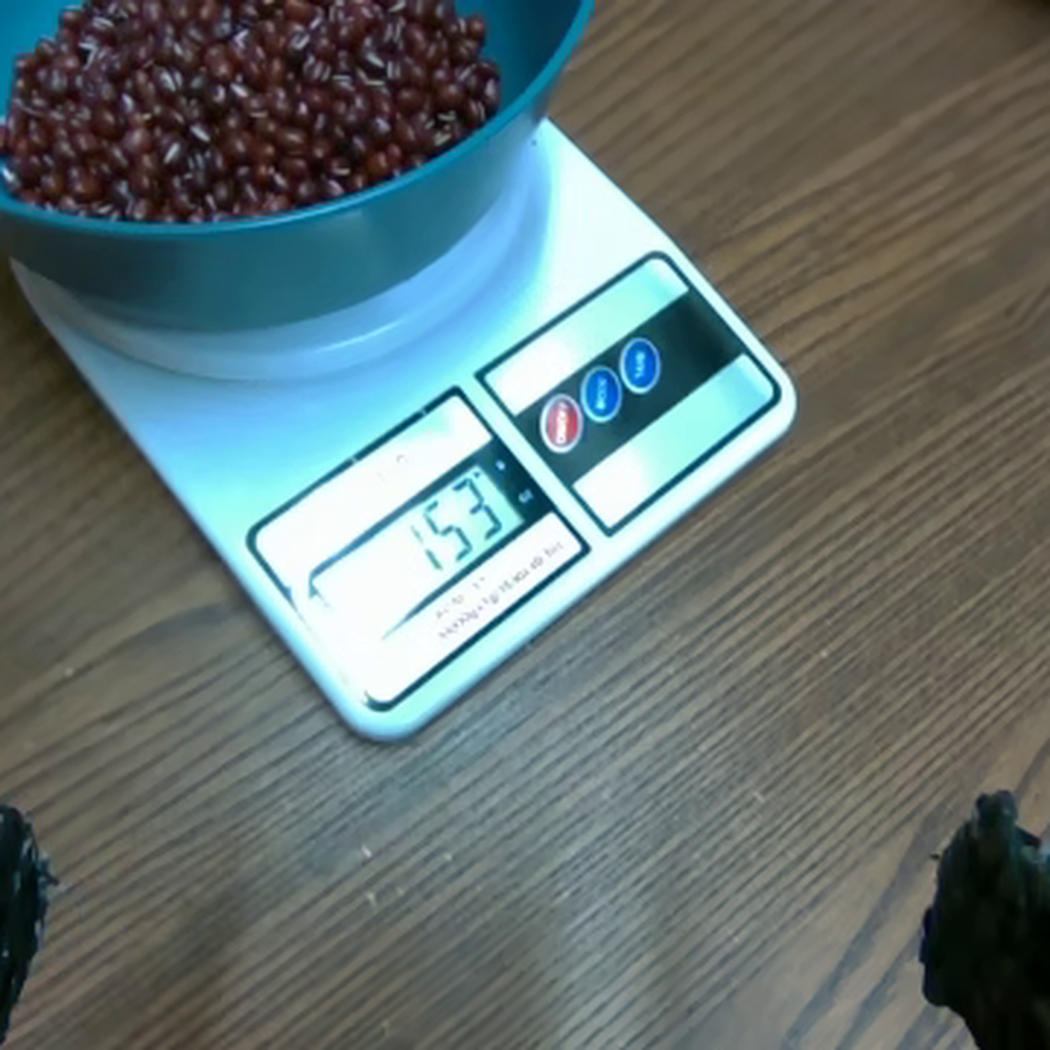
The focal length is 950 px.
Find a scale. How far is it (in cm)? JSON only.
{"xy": [433, 450], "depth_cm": 24.3}
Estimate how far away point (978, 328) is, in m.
0.292
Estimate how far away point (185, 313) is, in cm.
20.5
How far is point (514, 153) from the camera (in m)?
0.201
